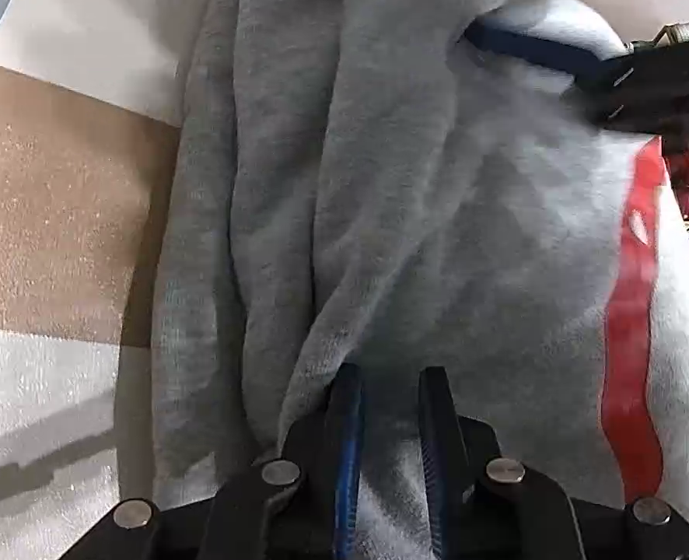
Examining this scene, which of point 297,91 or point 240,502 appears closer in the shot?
point 240,502

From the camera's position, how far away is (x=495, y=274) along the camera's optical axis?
14.2cm

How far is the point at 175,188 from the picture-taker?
13.6 cm

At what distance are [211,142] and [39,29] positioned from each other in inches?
2.65

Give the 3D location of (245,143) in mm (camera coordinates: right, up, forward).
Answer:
(-31, 42, 144)

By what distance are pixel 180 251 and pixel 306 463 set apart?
0.230 ft

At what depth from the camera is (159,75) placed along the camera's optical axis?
0.431ft

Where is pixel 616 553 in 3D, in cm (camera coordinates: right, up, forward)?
(4.6, -4.8, 6.3)

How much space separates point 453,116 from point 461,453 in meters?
0.10

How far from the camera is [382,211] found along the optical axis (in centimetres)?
13.1

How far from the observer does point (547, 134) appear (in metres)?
0.16

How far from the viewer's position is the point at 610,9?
1455 mm

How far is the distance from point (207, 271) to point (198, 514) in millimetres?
74

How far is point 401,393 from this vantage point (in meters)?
0.13

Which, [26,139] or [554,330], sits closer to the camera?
[26,139]

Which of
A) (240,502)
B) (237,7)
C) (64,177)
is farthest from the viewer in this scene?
(237,7)

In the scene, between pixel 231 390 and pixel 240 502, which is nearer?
pixel 240 502

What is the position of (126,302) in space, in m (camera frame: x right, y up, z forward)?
(-0.059, -0.006, 0.120)

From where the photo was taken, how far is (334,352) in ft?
0.41

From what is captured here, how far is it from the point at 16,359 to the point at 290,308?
0.08 metres

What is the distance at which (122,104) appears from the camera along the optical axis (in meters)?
0.12

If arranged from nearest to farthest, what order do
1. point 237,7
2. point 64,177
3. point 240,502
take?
1. point 240,502
2. point 64,177
3. point 237,7

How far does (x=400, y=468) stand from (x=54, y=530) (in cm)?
9.5
